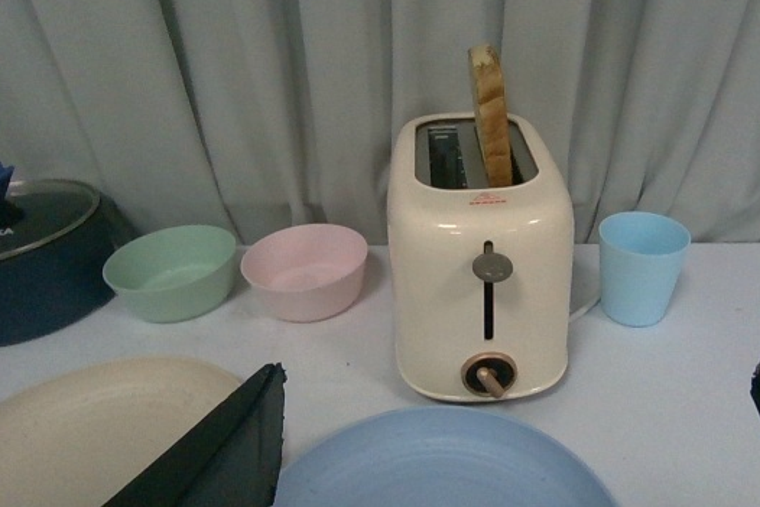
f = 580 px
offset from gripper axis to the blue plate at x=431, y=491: 0.021 meters to the left / 0.251 meters down
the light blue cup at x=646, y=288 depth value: 0.479 meters
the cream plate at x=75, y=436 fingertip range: 0.427 meters
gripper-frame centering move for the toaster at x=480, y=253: 0.010 meters to the right / 0.117 meters down
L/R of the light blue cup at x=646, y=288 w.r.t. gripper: right
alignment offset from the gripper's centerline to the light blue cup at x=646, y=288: 0.154 meters to the right / 0.206 meters down
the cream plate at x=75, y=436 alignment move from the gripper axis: 0.275 meters to the left / 0.256 meters down
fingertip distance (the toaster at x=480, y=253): 0.257 meters
